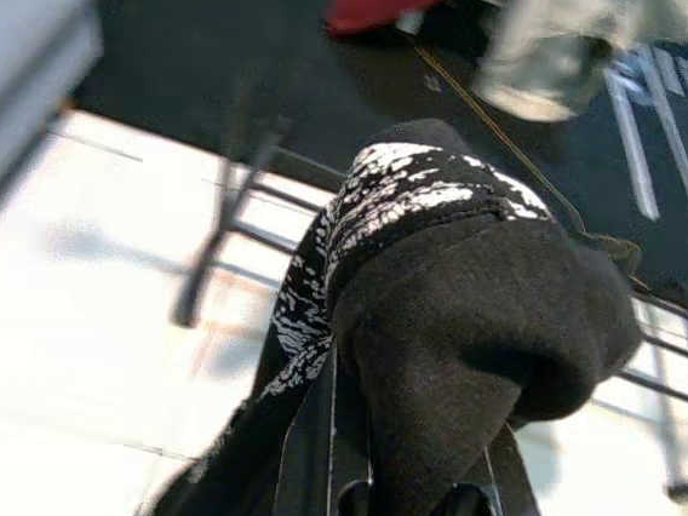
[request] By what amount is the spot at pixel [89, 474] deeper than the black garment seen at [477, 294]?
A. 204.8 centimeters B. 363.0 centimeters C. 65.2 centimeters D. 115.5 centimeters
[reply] C.
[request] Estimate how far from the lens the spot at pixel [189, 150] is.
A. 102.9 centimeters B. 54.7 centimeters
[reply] A.
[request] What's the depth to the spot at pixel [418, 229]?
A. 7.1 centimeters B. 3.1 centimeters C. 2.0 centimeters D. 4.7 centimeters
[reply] A.
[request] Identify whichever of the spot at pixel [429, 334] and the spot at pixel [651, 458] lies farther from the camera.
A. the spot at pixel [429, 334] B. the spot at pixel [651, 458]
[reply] B.
